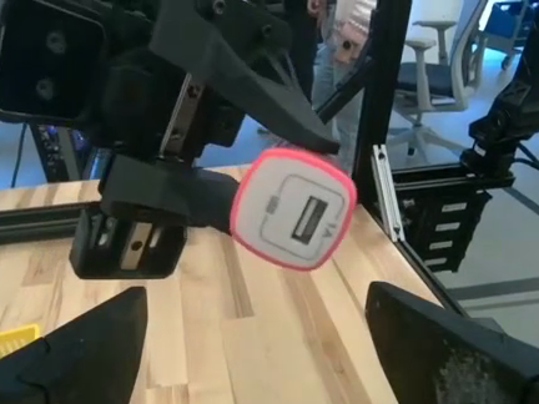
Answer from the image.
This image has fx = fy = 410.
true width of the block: 3 cm
